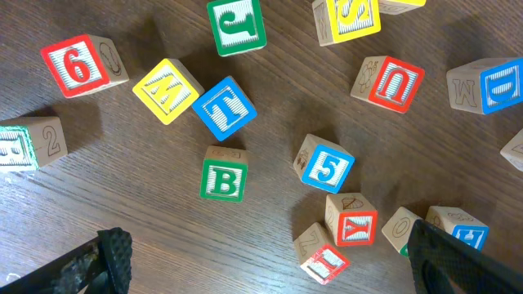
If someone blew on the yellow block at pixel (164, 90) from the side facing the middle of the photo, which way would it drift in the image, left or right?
left
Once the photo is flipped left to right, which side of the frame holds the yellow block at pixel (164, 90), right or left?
right
